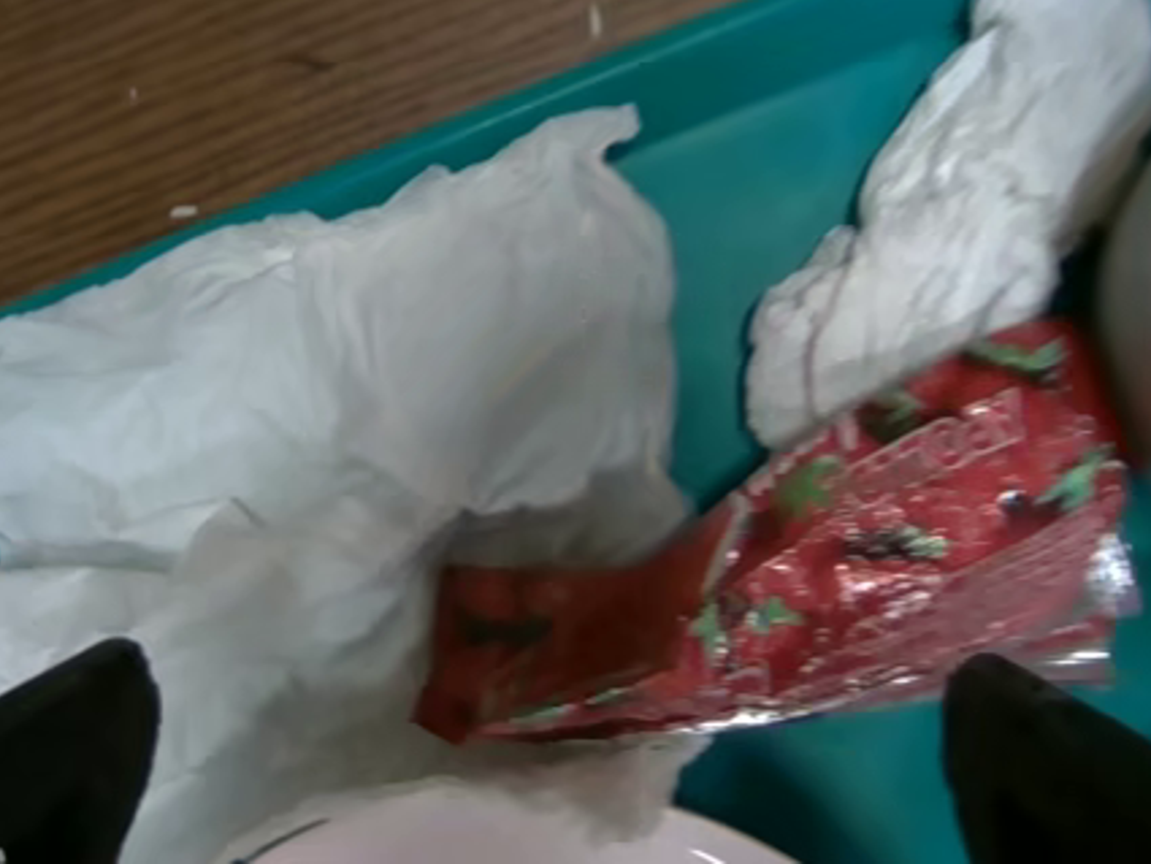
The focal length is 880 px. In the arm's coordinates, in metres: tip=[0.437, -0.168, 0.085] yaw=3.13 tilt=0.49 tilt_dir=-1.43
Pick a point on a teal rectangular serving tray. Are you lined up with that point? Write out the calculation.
Teal rectangular serving tray: at (773, 88)
Going straight down, the gripper lands at: (577, 577)
Gap right in the image ≈ 0.037 m
Gap up in the image ≈ 0.094 m
Image right, in the arm's axes = (cos(yaw), sin(yaw)) = (cos(3.13), sin(3.13)) = (-1.000, 0.012)
Image up, in the arm's axes = (-sin(yaw), cos(yaw)) = (-0.012, -1.000)
Move = gap right × image right + gap up × image up = 0.037 × (-1.000, 0.012) + 0.094 × (-0.012, -1.000) = (-0.038, -0.094) m
Goal = tip + move = (0.437, -0.168) + (-0.038, -0.094) = (0.399, -0.262) m
Length of the move = √((-0.038)² + (-0.094)²) = 0.101 m
Lined up (within 0.02 m)? 0.101 ≥ 0.02, so no
